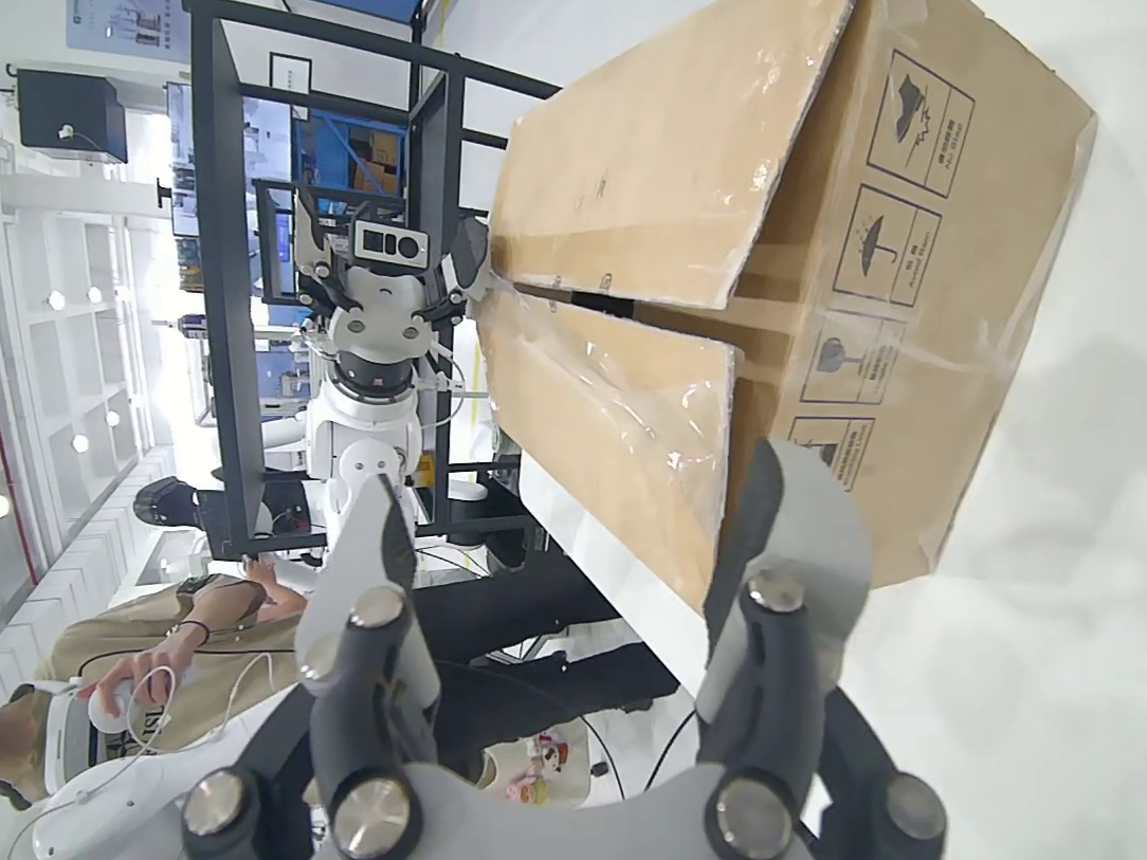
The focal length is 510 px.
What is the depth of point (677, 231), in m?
0.194
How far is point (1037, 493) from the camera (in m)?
0.238
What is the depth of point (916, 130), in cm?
15.9
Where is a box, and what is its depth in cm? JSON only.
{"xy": [826, 181], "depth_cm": 15.6}
